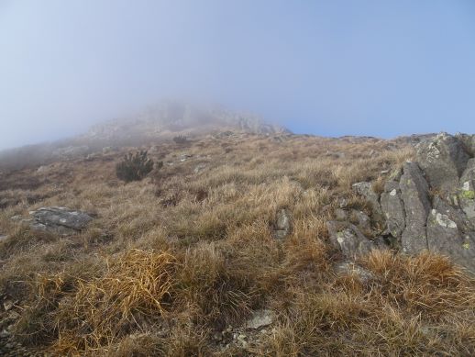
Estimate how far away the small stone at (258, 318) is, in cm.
339.5
